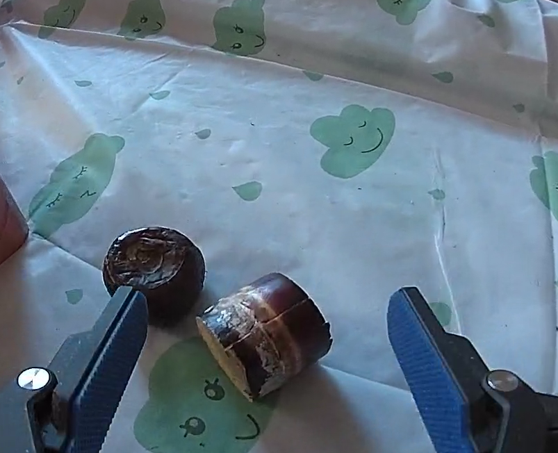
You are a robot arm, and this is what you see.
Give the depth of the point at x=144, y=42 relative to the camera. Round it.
The camera is 30 cm from the point at x=144, y=42.
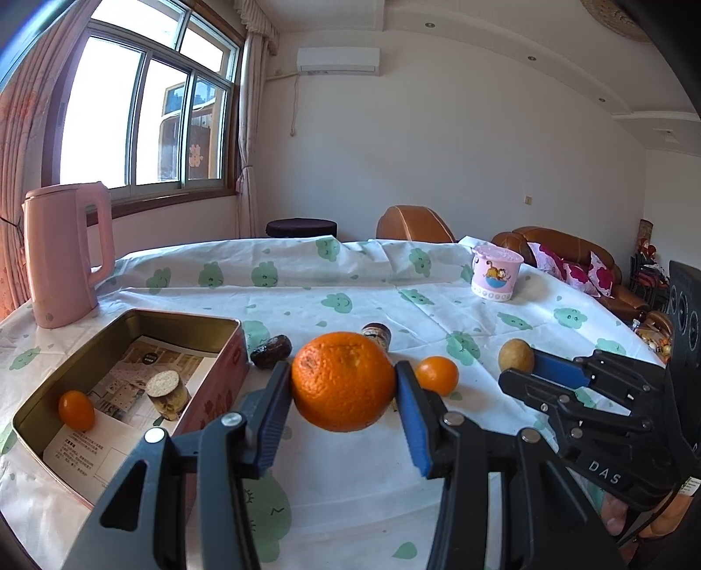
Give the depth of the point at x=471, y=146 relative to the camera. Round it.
The camera is 211 cm from the point at x=471, y=146.
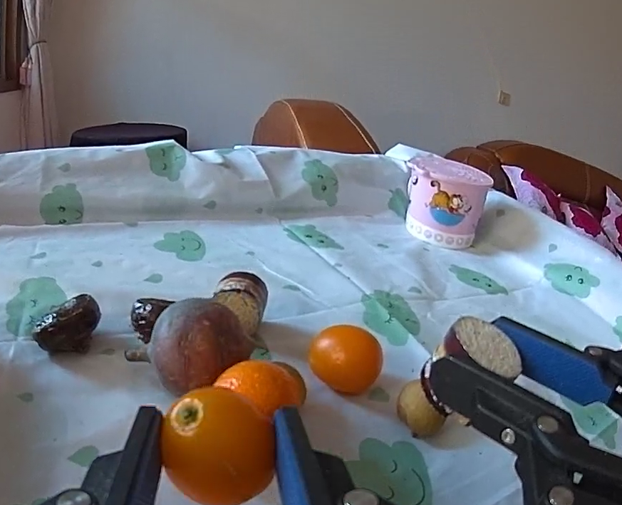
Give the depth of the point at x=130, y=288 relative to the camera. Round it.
The camera is 28 cm from the point at x=130, y=288.
